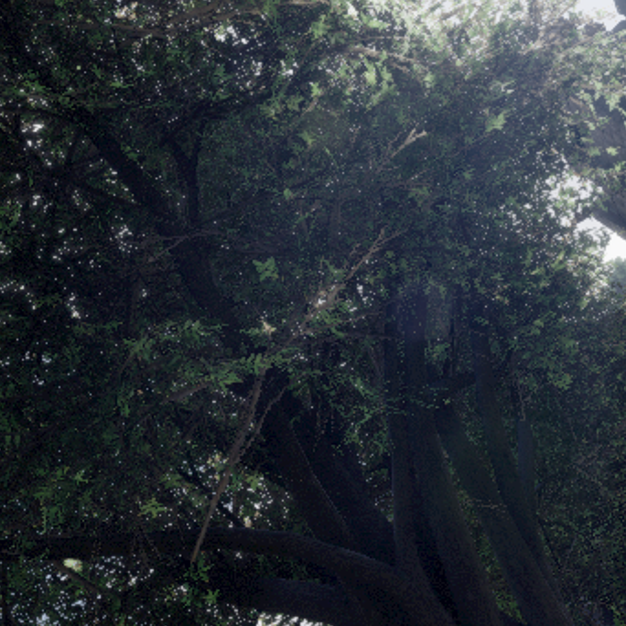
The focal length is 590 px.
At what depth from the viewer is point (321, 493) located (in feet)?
13.0

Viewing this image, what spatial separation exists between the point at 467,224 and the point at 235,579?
3418 mm

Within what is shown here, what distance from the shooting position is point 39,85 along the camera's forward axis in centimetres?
246

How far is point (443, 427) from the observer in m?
5.76

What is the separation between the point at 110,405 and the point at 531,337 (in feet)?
14.5

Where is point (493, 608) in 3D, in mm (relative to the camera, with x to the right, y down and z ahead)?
(1222, 1903, 4215)

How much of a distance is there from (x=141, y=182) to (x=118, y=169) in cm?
13

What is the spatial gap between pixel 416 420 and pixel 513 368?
204 centimetres

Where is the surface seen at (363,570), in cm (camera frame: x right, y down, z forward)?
(33, 151, 391)

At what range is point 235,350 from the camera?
137 inches

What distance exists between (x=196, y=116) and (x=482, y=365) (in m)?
4.01

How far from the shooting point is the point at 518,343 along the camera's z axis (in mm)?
5929

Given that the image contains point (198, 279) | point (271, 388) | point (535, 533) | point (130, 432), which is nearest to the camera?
point (130, 432)

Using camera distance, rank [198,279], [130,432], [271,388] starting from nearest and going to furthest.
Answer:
[130,432] < [198,279] < [271,388]

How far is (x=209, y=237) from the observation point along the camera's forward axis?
376 cm

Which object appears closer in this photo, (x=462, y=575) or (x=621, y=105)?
(x=462, y=575)

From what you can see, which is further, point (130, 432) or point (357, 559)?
point (357, 559)

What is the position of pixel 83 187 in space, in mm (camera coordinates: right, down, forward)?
(-1114, -636, 2920)

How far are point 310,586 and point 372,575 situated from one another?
2.36 feet

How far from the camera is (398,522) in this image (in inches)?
165

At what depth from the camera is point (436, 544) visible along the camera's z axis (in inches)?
177

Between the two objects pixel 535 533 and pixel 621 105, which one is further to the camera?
pixel 621 105

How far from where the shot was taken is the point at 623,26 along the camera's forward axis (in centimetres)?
1135
